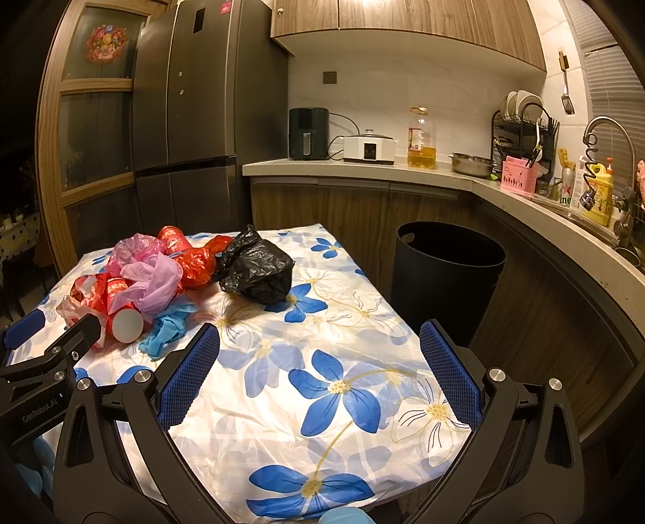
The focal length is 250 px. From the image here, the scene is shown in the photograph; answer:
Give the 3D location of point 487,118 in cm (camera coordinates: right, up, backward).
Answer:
(104.4, 85.9, -107.8)

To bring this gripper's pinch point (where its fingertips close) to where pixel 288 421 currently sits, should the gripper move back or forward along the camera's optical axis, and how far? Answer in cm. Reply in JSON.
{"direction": "forward", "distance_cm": 6.0}

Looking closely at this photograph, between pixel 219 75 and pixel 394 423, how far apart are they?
3.799ft

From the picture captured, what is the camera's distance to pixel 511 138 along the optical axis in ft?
3.396

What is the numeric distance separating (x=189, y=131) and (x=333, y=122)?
851mm

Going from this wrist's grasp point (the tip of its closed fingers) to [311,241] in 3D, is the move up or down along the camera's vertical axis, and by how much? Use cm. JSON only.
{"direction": "up", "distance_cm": 7.3}

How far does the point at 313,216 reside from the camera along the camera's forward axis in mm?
1051

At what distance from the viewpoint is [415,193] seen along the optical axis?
35.64 inches

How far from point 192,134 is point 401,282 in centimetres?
102.0

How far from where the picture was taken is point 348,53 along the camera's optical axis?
1.132 metres

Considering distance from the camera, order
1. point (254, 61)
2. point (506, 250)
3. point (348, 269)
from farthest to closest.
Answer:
point (254, 61)
point (506, 250)
point (348, 269)

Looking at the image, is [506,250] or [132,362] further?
[506,250]

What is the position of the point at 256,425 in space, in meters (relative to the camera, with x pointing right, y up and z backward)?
(-0.058, -0.155, -0.182)

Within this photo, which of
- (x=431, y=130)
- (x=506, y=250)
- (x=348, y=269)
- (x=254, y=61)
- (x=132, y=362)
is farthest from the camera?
(x=431, y=130)

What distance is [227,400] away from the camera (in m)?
0.202

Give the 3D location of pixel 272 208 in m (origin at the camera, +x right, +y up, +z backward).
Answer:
(-0.212, 0.220, -1.082)

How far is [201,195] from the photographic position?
0.988 meters

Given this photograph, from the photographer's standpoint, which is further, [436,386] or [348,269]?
[348,269]

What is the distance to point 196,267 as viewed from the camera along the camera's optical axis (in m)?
0.285

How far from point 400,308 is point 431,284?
9.7 centimetres

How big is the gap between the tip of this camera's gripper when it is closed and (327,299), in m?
0.242

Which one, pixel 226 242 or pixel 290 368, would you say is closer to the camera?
pixel 290 368

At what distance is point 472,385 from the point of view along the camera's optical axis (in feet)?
0.206

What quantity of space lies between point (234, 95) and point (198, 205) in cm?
52.2

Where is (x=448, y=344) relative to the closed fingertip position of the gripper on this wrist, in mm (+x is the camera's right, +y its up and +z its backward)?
(52, 1, 43)

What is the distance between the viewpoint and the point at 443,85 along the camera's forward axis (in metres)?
1.081

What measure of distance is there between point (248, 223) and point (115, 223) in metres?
0.860
